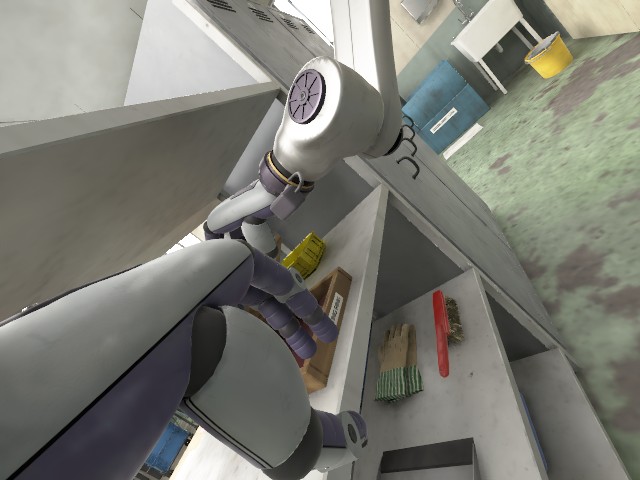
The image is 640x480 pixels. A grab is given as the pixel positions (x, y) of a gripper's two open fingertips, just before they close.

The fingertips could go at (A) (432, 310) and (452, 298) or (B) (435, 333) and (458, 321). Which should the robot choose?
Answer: B

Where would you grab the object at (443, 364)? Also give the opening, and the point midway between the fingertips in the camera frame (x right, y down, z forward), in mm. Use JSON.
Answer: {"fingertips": [[434, 334], [459, 323]], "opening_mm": 77, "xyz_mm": [336, 237, 719]}

